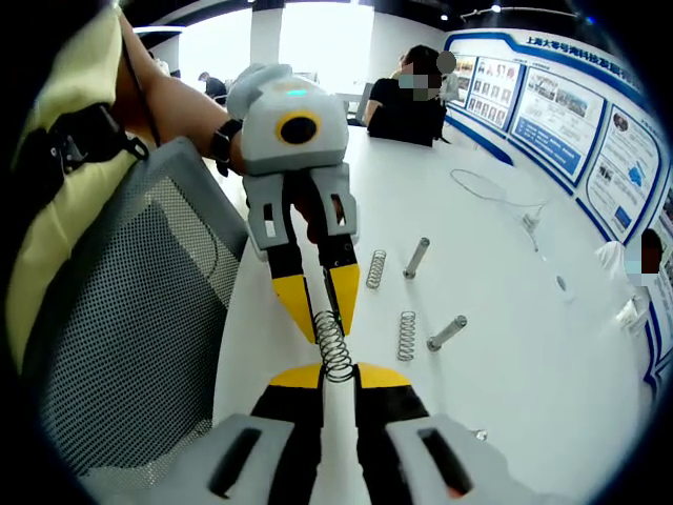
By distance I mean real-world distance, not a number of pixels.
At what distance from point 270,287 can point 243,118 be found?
0.175 meters

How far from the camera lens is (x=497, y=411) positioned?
0.152 m

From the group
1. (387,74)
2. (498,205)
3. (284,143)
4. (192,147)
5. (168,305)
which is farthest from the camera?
(387,74)

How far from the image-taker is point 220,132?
180 millimetres

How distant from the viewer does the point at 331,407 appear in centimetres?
16.2

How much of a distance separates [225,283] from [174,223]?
10.2 cm

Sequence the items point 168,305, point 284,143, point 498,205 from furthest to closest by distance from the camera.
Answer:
point 498,205 > point 168,305 > point 284,143

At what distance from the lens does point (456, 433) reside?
1.79 inches

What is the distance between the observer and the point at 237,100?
10.9 cm

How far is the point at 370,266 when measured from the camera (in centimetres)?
27.0

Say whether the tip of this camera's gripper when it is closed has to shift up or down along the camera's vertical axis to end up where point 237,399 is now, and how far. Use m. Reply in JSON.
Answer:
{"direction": "down", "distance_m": 0.063}

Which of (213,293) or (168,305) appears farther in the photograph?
(213,293)

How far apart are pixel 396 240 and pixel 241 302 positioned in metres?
0.221

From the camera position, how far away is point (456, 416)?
155 mm

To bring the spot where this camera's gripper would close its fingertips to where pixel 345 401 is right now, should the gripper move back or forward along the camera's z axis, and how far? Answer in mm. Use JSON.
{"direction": "forward", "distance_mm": 42}

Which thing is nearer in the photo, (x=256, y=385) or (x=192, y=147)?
(x=256, y=385)

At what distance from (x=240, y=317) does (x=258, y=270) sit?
6.3 cm

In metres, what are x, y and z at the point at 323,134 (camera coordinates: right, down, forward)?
(-0.011, -0.083, 0.129)

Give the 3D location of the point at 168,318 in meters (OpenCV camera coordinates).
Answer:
(-0.161, 0.055, 0.158)

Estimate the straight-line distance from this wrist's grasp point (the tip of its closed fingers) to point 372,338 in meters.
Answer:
0.092

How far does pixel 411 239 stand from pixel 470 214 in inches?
7.30

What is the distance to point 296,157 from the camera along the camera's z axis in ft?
0.469

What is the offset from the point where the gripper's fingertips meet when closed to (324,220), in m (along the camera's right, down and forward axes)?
(-0.015, -0.090, 0.029)

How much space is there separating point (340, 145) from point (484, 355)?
26.0 cm

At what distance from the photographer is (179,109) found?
171 millimetres

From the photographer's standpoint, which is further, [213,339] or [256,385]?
[213,339]

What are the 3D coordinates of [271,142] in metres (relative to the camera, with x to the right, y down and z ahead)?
(-0.044, -0.076, 0.124)
